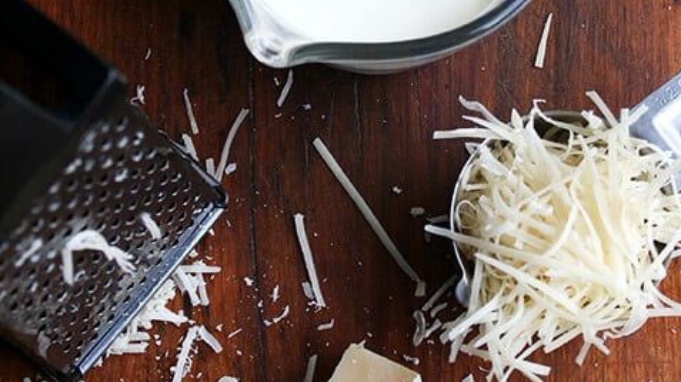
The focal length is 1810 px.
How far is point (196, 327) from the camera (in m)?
0.63
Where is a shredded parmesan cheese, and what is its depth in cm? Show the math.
Pixel: (367, 214)
Edges: (314, 140), (424, 294)
Apparent size = √((424 - 314)² + (294 - 140)²) = 189 px
Actual size ≈ 6.6 cm
Distance = focal length × actual size / apparent size = 1810 × 6.6 / 189 = 63.2 cm
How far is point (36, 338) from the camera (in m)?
0.58
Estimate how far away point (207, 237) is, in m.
0.63
